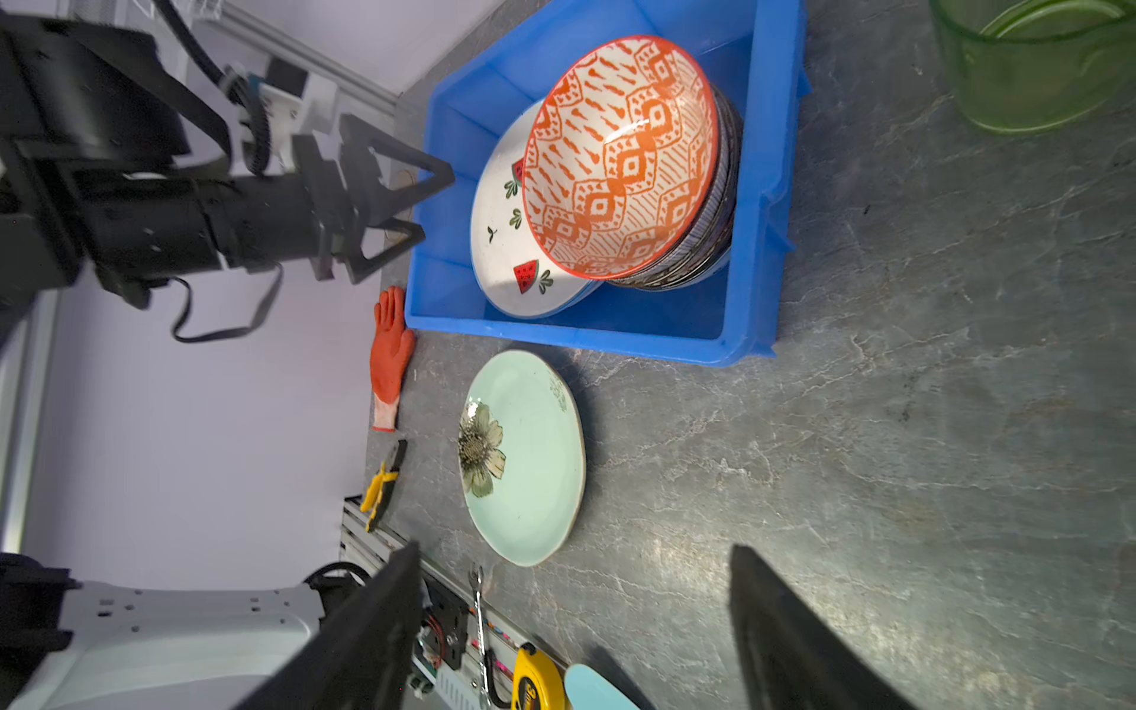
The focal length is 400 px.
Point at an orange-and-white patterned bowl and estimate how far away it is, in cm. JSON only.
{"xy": [621, 154], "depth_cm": 25.4}
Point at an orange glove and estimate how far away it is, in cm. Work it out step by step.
Position in the image: (392, 348)
Opposite edges: (386, 430), (398, 287)
Apparent span = √((398 − 386)² + (430 − 287)²) = 144 px
True span ≈ 21.9 cm
Depth = focal length × true span / apparent span = 400 × 21.9 / 144 = 60.8 cm
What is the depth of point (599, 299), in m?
0.370
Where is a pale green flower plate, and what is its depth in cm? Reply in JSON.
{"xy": [518, 427], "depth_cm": 42.8}
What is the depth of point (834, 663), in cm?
6.2
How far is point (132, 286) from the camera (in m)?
0.240
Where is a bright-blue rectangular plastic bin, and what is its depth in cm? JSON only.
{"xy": [731, 309], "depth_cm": 19.2}
